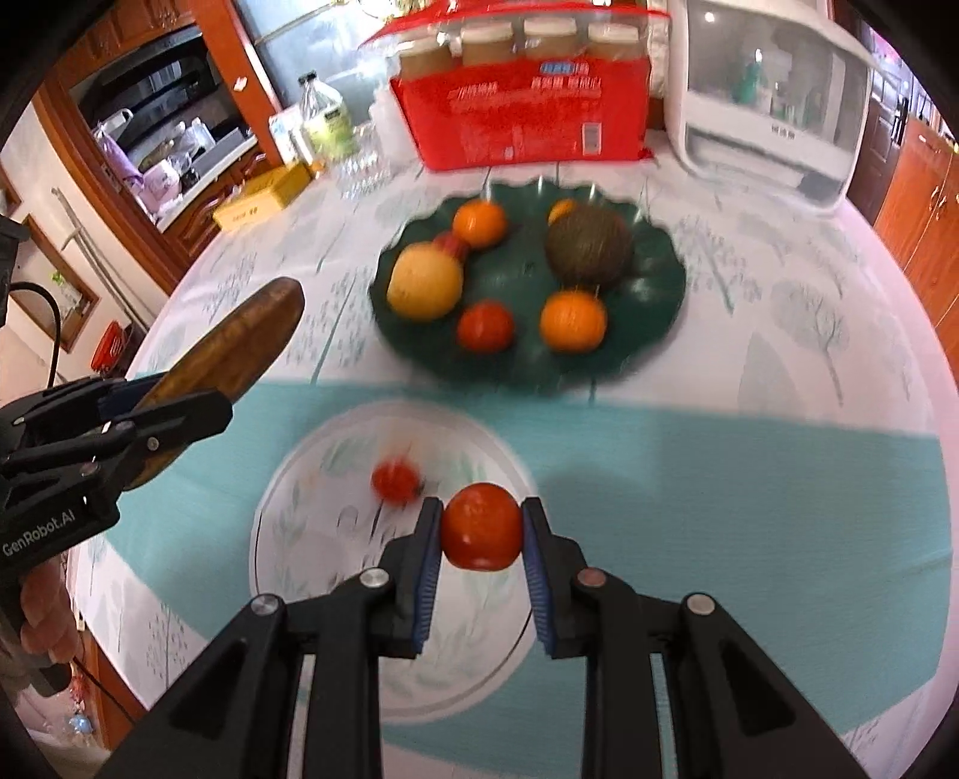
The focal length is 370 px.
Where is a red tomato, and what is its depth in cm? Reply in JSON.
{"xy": [480, 528], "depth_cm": 10.7}
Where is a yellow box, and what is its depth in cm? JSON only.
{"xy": [264, 196], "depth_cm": 44.2}
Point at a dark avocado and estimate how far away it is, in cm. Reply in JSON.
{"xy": [591, 241], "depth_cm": 20.6}
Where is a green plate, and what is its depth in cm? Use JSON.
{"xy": [514, 274], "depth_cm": 27.1}
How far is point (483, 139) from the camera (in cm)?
34.2
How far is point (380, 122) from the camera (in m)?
0.386
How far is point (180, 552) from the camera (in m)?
0.219
